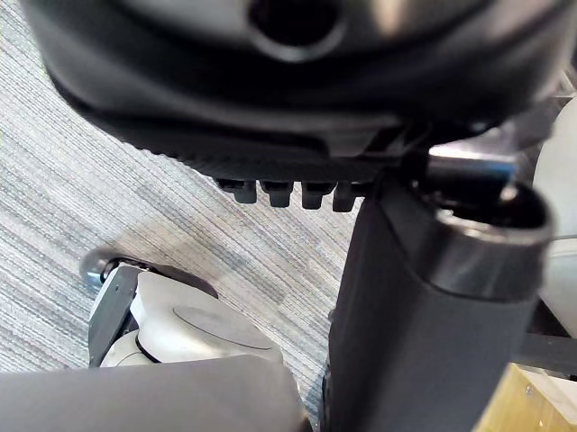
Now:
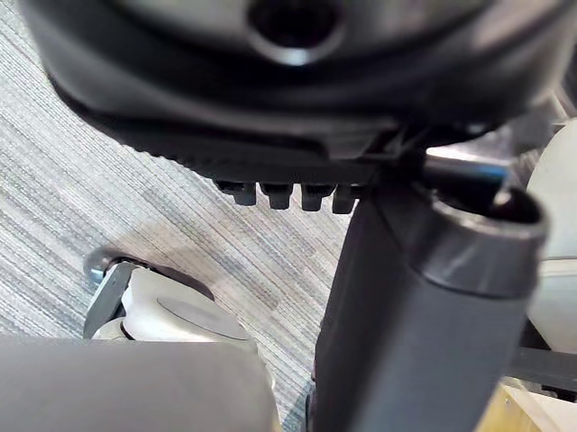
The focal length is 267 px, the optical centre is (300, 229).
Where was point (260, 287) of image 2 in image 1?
[264, 282]
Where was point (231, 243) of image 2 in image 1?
[232, 237]
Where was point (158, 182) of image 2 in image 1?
[151, 177]
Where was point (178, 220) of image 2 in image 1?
[176, 216]
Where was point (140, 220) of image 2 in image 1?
[135, 217]
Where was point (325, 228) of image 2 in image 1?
[329, 217]
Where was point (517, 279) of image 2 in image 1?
on the gripper
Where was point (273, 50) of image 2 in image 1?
moved
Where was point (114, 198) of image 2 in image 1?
[107, 196]
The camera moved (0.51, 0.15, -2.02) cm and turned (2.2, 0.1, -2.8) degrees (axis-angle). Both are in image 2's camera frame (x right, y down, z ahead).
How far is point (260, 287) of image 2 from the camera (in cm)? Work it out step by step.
Match in image 1: (264, 282)
Lens distortion: small
Without the rotation = (264, 282) rotated by (-2.2, -0.1, 2.8) degrees = (260, 291)
Parallax in y = 291 − 287 = 4 px, too small to triangulate
Depth by eye ≈ 50.0 cm
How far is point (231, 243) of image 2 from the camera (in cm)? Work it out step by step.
Match in image 1: (232, 237)
Lens distortion: small
Without the rotation = (232, 237) rotated by (-2.2, -0.1, 2.8) degrees = (231, 244)
Parallax in y = 244 − 243 = 1 px, too small to triangulate
Depth by eye ≈ 48.5 cm
